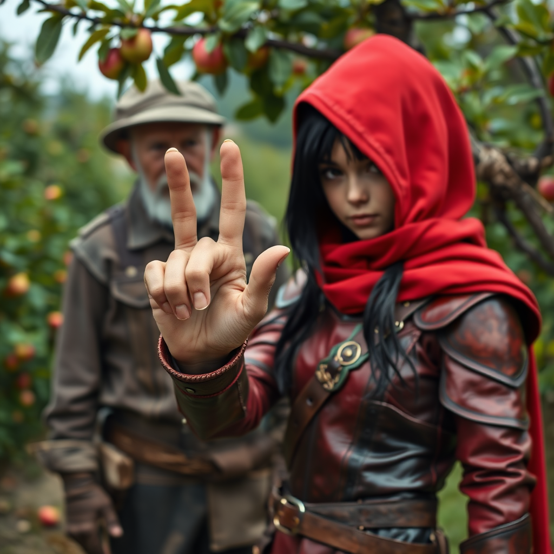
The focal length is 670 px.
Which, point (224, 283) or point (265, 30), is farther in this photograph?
point (265, 30)

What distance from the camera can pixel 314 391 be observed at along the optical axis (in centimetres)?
156

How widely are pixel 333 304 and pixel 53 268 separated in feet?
10.4

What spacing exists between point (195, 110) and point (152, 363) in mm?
940

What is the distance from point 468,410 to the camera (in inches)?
54.4

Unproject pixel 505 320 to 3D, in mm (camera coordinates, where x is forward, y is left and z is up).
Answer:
(1420, -484, -92)

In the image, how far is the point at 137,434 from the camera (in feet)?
8.00

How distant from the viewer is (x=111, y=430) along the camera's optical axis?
254 cm

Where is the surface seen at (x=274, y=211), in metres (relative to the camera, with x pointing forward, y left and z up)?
(9.63, 0.04, 0.95)

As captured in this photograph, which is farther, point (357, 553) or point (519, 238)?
point (519, 238)

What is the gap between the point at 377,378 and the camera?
4.81ft

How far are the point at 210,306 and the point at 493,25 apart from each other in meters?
1.47

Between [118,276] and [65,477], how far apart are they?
0.73m

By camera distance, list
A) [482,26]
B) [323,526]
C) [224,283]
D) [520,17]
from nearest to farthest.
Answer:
[224,283] < [323,526] < [520,17] < [482,26]

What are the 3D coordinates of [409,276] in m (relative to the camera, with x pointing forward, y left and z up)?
(1.50, -0.30, 0.00)

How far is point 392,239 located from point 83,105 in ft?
20.9

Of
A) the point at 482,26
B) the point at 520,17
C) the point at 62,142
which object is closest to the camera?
the point at 520,17

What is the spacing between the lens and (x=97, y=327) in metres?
2.46

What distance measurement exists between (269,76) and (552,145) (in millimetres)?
987

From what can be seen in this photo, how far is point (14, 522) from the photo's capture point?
4.01m

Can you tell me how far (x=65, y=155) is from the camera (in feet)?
20.9

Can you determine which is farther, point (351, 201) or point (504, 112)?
point (504, 112)

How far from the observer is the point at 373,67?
1.59 meters
